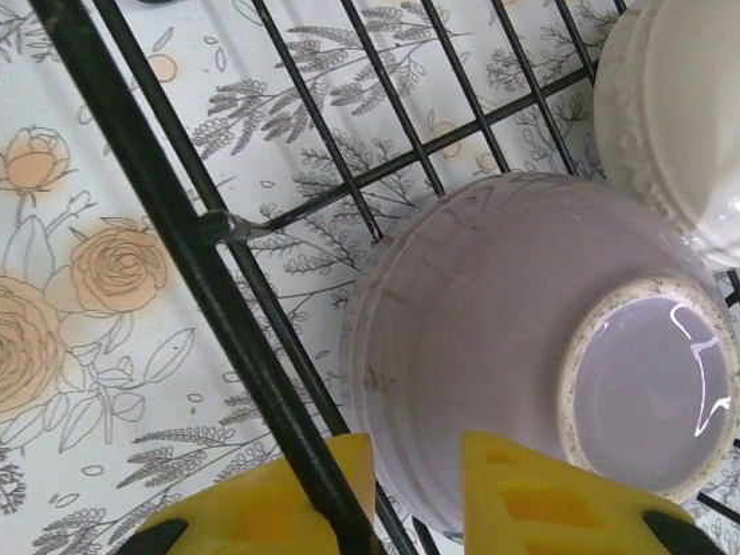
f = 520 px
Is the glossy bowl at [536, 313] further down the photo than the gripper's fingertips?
No.
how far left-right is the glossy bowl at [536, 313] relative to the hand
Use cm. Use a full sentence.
Relative to the jaws, the side-to-side position of the glossy bowl at [536, 313] is 2.5 cm right.
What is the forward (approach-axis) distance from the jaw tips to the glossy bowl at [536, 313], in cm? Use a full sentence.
Ignoring sideways offset, the glossy bowl at [536, 313] is ahead of the fingertips along the approach axis by 2.2 cm.
